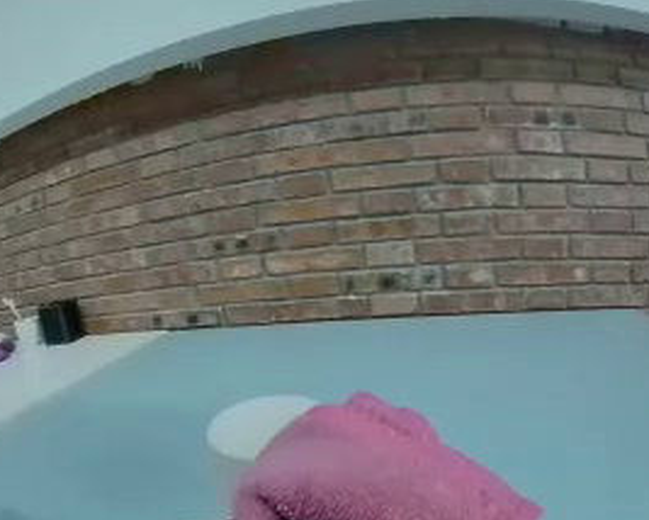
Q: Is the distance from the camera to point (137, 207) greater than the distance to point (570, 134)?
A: yes
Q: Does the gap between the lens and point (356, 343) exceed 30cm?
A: yes
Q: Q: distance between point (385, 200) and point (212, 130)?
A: 43.3cm
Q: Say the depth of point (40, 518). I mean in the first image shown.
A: 19.4cm
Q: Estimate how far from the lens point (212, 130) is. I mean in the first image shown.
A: 86.1cm
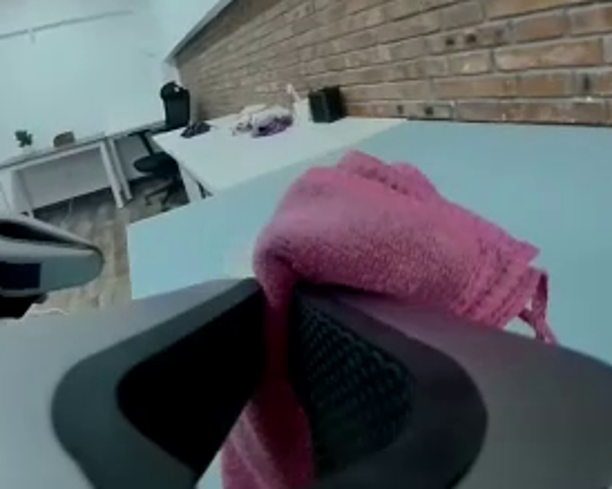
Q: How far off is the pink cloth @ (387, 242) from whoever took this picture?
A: 9.8cm
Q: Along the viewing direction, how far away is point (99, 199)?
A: 368.9cm
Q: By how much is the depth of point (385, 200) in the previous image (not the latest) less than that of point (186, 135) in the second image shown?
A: 76.9cm
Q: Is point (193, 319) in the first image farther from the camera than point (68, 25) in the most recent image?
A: no
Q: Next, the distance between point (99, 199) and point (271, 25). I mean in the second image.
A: 337.3cm
